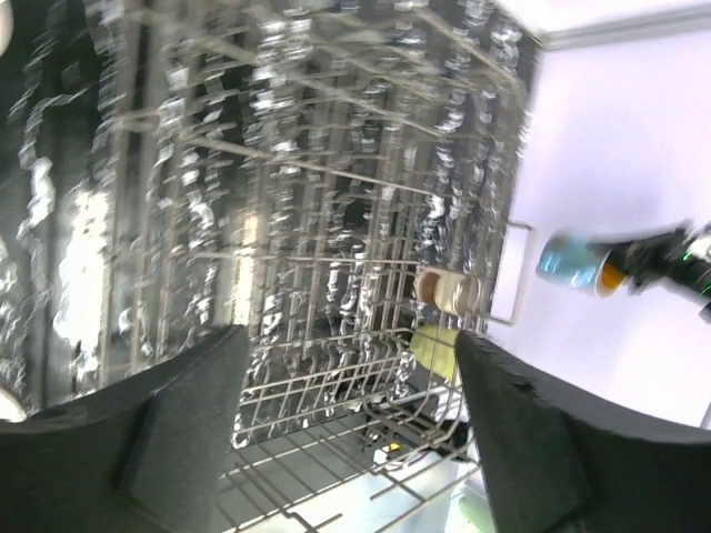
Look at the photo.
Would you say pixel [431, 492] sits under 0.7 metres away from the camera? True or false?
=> False.
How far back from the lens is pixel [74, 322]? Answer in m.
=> ~0.403 metres.
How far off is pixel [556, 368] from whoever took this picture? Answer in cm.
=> ~90.1 centimetres.
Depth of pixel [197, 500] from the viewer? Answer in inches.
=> ~3.5 inches.
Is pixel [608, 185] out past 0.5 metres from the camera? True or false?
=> True.
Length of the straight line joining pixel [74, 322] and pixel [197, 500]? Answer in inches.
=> ~15.4 inches.
